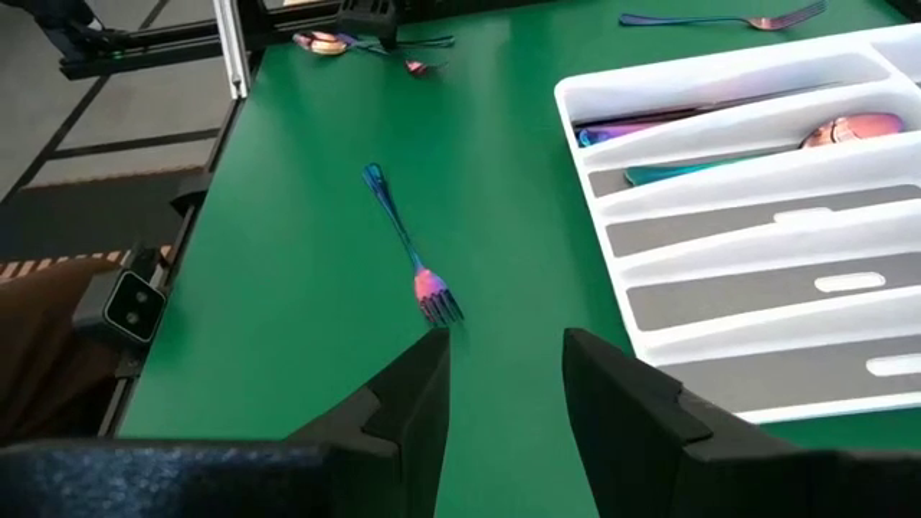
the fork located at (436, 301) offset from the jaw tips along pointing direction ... 20.3cm
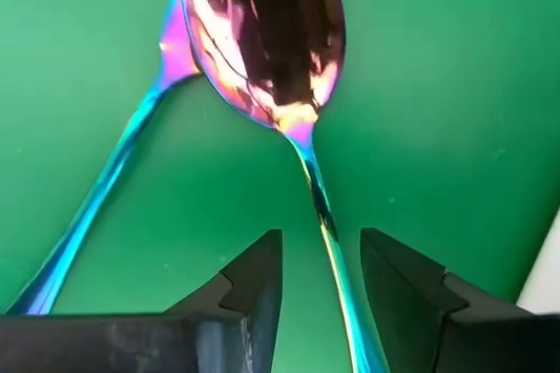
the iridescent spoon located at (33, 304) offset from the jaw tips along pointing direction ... 1.2cm
